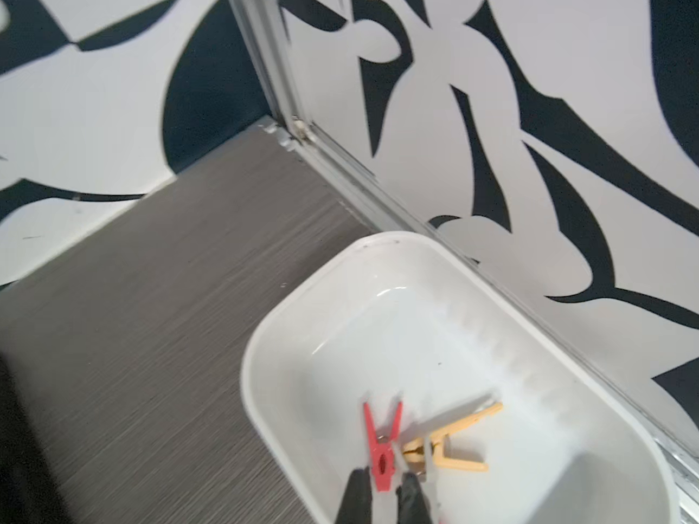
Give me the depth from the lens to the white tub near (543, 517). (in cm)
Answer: 22 cm
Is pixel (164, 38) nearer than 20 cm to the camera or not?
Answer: No
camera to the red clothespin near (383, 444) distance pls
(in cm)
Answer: 25 cm
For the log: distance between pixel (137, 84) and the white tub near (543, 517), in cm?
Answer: 48 cm
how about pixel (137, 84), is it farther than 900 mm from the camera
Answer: No
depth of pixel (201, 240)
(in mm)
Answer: 385 mm
